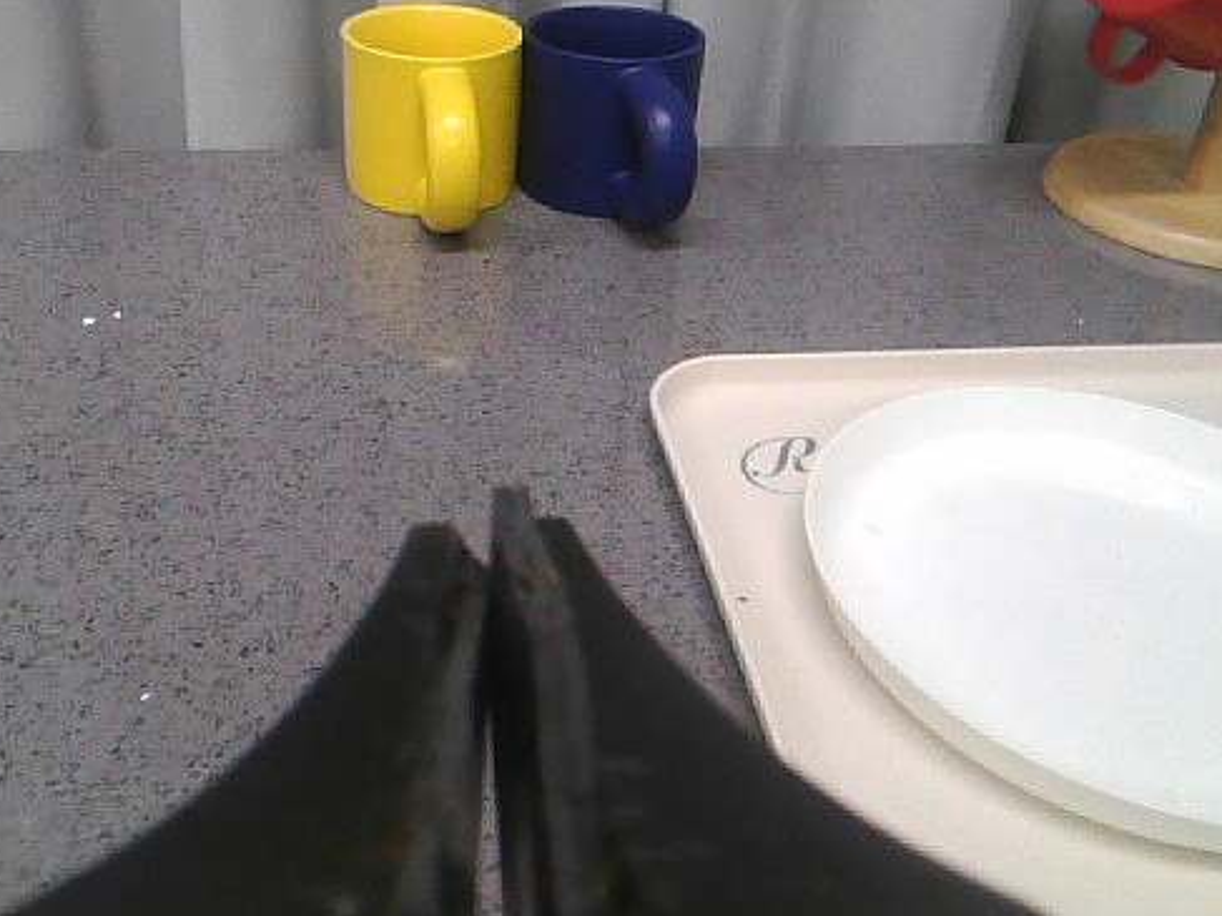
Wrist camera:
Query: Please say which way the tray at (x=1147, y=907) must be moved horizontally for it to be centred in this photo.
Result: left
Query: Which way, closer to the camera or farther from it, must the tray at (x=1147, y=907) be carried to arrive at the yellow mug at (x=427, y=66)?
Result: farther
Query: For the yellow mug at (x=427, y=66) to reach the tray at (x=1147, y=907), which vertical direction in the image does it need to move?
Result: down
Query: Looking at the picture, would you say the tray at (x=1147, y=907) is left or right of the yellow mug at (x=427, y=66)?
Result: right
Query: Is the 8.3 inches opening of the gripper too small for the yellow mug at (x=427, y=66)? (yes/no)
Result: no
